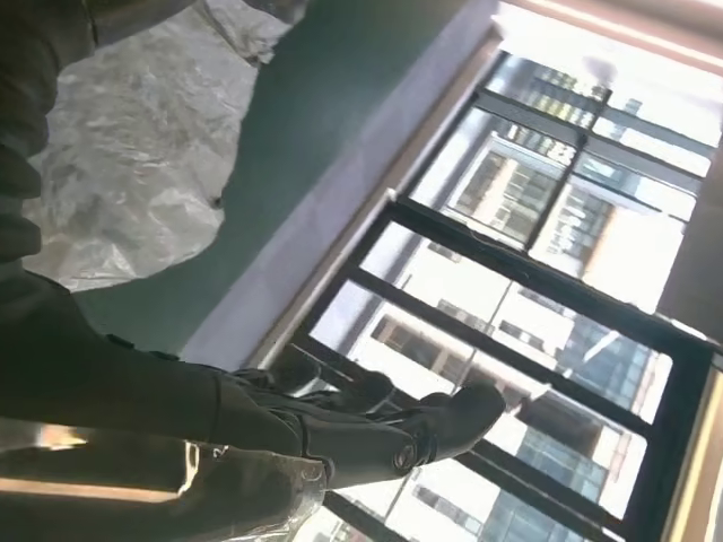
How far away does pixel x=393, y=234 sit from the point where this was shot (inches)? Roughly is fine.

roughly 127 in

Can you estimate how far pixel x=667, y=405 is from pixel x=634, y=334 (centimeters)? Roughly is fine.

roughly 43 cm

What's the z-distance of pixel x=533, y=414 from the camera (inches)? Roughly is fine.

roughly 107 in

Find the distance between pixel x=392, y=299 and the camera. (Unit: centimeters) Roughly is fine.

roughly 303 cm

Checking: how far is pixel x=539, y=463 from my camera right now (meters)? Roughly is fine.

roughly 2.58 m

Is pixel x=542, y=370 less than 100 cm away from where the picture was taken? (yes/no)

no

